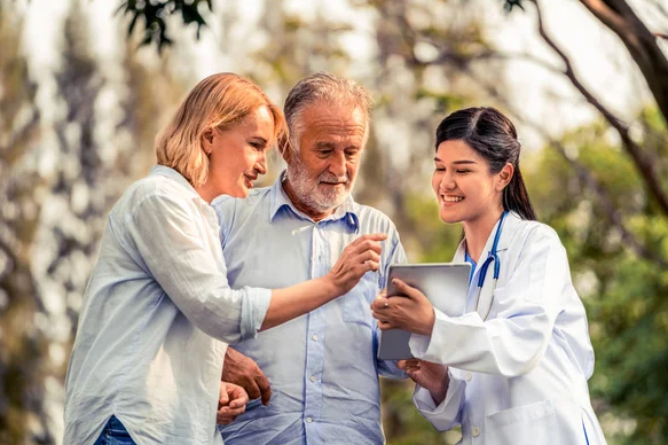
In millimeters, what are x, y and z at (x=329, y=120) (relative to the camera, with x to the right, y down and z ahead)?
(-17, -378, 4582)

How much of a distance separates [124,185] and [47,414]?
6.35 meters

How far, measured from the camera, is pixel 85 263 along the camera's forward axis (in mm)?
28601

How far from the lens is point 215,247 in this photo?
3892 millimetres

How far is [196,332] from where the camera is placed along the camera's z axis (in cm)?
378

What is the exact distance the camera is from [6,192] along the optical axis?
2766cm

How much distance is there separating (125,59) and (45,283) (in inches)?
222

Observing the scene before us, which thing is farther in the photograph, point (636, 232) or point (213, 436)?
point (636, 232)

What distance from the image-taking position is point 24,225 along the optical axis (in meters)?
27.9

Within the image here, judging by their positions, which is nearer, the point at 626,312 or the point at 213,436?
the point at 213,436

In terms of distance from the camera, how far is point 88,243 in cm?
2855

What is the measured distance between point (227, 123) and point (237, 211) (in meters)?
0.78

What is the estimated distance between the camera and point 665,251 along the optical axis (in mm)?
19226

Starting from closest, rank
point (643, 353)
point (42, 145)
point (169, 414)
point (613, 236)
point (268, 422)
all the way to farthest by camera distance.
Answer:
1. point (169, 414)
2. point (268, 422)
3. point (643, 353)
4. point (613, 236)
5. point (42, 145)

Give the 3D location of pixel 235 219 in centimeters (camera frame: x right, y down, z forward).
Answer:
(-37, -1, 468)

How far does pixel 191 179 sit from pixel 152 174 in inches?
5.3

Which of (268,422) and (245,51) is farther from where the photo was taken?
(245,51)

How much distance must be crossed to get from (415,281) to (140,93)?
25991 mm

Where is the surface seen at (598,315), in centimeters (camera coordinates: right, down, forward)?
(414, 146, 1926)

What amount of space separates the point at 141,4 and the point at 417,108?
22665 millimetres

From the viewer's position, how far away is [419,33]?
10649 millimetres

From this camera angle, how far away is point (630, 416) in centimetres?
1819

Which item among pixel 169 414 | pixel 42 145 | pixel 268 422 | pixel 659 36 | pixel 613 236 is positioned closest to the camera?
pixel 169 414
